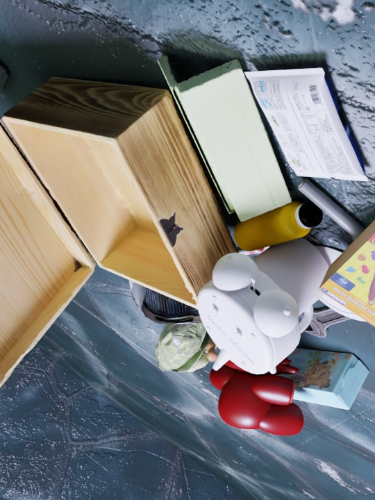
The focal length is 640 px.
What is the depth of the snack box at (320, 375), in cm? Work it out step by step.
Edges: (289, 358), (368, 374)
True size ~ 13.4 cm
Apparent size = sqrt((368 - 289)**2 + (374 - 358)**2) = 81 px
Depth = focal length * true size / apparent size = 640 * 13.4 / 81 = 105.9 cm
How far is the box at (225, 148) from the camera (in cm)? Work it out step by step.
Edges: (166, 56), (242, 221)
True size ~ 19.6 cm
Apparent size = sqrt((242 - 166)**2 + (221 - 56)**2) = 182 px
Depth = focal length * true size / apparent size = 640 * 19.6 / 182 = 68.9 cm
